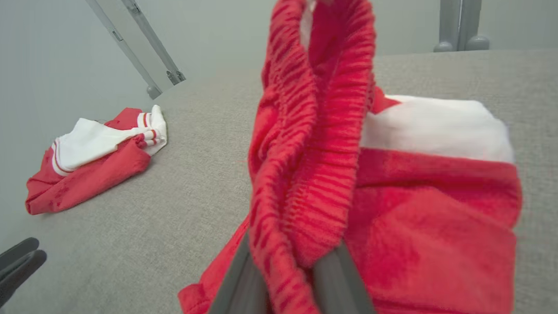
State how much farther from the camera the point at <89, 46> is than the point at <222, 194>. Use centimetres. 63.1 cm
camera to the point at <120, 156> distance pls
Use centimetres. 31.7 cm
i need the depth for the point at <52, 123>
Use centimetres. 80.5 cm
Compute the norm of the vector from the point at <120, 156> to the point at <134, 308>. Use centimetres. 18.9 cm
